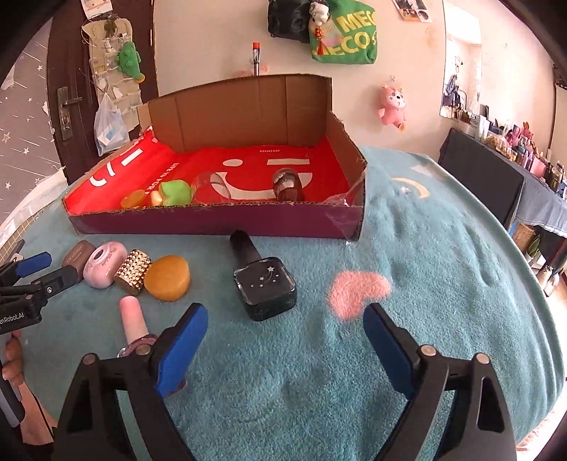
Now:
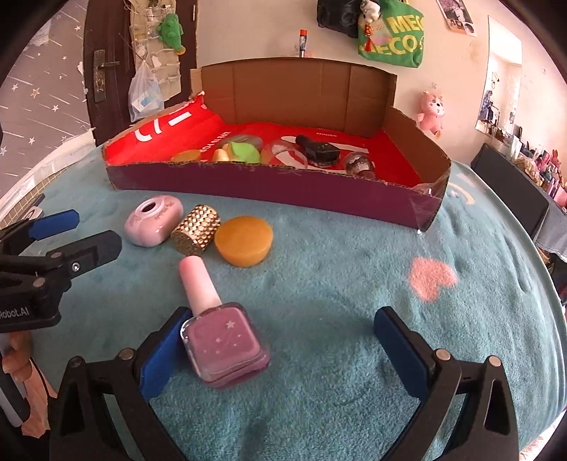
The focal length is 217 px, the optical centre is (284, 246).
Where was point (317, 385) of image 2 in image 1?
[223, 403]
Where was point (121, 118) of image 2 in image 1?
[89, 153]
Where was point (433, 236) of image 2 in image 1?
[366, 244]
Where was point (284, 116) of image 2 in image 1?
[228, 139]
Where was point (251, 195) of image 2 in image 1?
[182, 231]
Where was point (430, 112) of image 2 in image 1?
[391, 106]
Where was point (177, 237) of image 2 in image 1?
[118, 280]
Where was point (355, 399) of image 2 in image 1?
[258, 417]
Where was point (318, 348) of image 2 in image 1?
[225, 371]
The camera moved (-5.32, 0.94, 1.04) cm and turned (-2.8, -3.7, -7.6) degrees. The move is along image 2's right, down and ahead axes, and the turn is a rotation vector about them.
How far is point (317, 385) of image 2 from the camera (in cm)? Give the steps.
In image 1: (223, 403)
Lens distortion: too large to triangulate
Estimated depth: about 8.8 cm
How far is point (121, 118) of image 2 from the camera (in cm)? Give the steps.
In image 1: (89, 153)
Lens distortion: too large to triangulate
Estimated depth: about 66.2 cm
